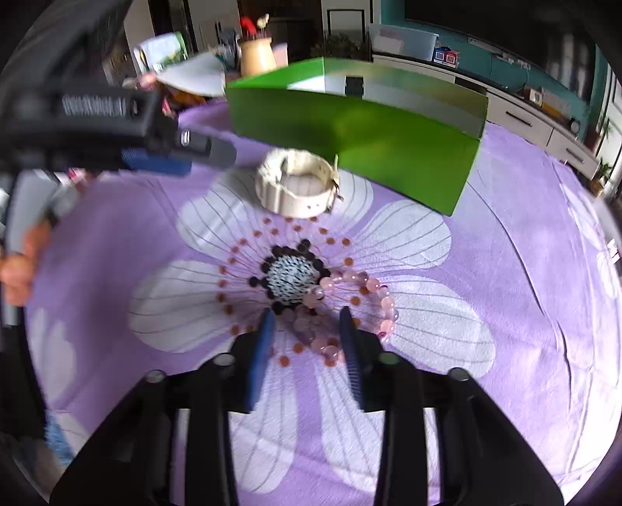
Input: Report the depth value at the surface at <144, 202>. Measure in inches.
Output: Maybe 8.5 in.
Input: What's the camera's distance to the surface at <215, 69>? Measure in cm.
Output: Depth: 36.7 cm.
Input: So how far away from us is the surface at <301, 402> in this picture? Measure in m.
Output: I'd say 0.105 m.
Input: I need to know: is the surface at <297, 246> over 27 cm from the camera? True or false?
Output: false
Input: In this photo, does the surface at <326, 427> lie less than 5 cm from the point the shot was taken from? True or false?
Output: false
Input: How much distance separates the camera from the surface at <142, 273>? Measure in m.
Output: 0.160 m or so.
